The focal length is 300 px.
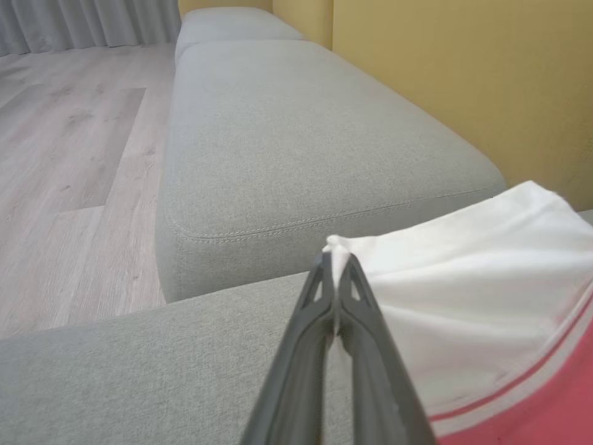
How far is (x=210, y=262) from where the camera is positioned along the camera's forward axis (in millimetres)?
377

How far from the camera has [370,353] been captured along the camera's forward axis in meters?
0.065

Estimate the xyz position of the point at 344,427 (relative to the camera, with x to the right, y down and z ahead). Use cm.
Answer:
(2.8, 12.0, 16.8)

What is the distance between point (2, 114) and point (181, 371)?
2096mm

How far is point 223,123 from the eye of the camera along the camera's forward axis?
55.4cm

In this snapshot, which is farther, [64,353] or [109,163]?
[109,163]

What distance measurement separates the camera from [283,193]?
1.334 ft

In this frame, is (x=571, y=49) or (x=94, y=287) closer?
(x=571, y=49)

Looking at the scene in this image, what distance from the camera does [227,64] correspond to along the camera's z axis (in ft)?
2.821

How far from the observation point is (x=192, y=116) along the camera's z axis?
613mm

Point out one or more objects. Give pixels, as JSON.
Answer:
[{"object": "garment", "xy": [495, 279]}]

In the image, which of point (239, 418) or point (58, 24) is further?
point (58, 24)

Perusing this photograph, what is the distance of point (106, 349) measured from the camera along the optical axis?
0.767ft

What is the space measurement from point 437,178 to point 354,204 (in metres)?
0.144

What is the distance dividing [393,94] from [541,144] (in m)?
0.364

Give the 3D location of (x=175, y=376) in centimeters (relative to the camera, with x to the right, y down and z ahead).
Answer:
(-8.1, 10.3, 20.6)

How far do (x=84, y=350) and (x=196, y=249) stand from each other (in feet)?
0.525

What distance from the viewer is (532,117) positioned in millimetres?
451
